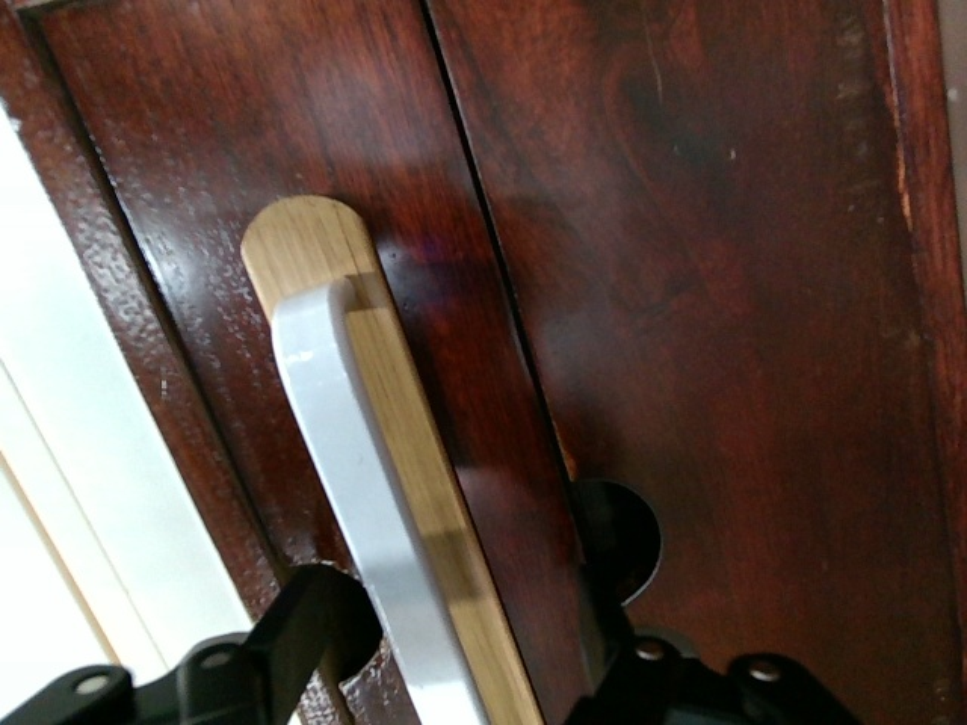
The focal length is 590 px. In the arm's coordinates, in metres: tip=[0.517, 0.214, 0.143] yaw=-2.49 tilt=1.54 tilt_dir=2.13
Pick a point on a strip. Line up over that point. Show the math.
Strip: at (408, 453)
Spot straight below the gripper: (493, 544)
Error right in the picture ~ -0.033 m
Error up in the picture ~ 0.014 m
Picture right, in the arm's axes = (cos(yaw), sin(yaw)) = (cos(-2.49), sin(-2.49)) = (-0.795, -0.606)
Picture up, in the arm's axes = (-sin(yaw), cos(yaw)) = (0.606, -0.795)
Move = error right * picture right + error up * picture up = -0.033 * (-0.795, -0.606) + 0.014 * (0.606, -0.795) = (0.035, 0.009) m
New position = tip + move = (0.517, 0.214) + (0.035, 0.009) = (0.552, 0.223) m
Length of the move = sqrt(0.035**2 + 0.009**2) = 0.036 m
Lined up before the move (within 0.02 m)? 0.036 >= 0.02, so no
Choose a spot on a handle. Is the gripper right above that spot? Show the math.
Handle: at (370, 514)
Spot straight below the gripper: (493, 544)
Error right in the picture ~ -0.027 m
Error up in the picture ~ 0.040 m
Picture right, in the arm's axes = (cos(yaw), sin(yaw)) = (cos(-2.49), sin(-2.49)) = (-0.795, -0.606)
Picture up, in the arm's axes = (-sin(yaw), cos(yaw)) = (0.606, -0.795)
Move = error right * picture right + error up * picture up = -0.027 * (-0.795, -0.606) + 0.040 * (0.606, -0.795) = (0.046, -0.015) m
New position = tip + move = (0.517, 0.214) + (0.046, -0.015) = (0.563, 0.199) m
Length of the move = sqrt(0.046**2 + (-0.015)**2) = 0.048 m
Lined up (within 0.02 m)? 0.048 >= 0.02, so no
